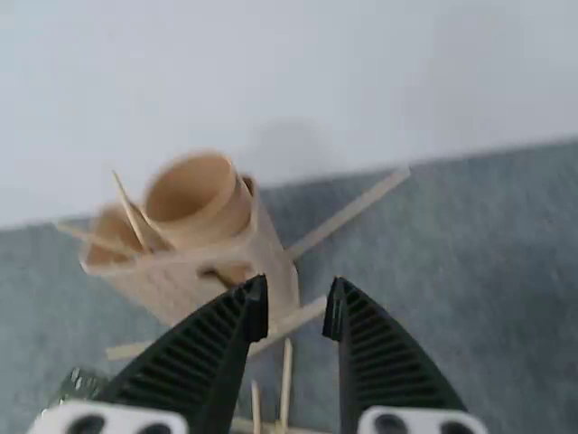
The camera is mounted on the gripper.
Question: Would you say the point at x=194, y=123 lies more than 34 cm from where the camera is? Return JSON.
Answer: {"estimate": true}

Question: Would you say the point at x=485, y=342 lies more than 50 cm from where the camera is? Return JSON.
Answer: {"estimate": false}

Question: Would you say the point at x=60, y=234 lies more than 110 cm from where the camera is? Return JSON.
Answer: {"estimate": false}

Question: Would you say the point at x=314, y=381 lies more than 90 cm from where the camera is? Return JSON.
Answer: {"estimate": false}

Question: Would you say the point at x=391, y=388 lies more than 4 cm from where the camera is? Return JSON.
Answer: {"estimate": true}

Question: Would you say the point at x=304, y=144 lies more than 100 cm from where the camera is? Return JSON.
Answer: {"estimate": false}

